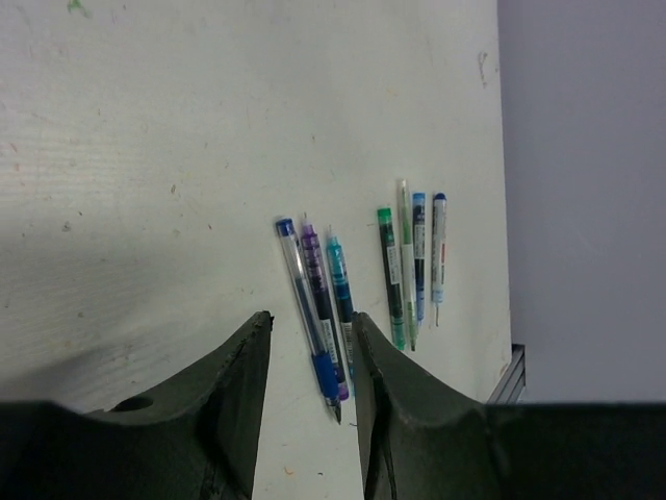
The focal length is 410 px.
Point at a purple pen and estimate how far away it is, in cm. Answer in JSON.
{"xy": [310, 245], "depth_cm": 23.5}
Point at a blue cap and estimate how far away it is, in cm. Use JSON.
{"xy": [285, 224], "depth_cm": 21.9}
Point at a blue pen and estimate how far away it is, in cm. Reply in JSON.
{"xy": [323, 364], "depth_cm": 24.4}
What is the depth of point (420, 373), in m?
0.092
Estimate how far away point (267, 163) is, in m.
0.215
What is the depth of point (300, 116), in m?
0.235
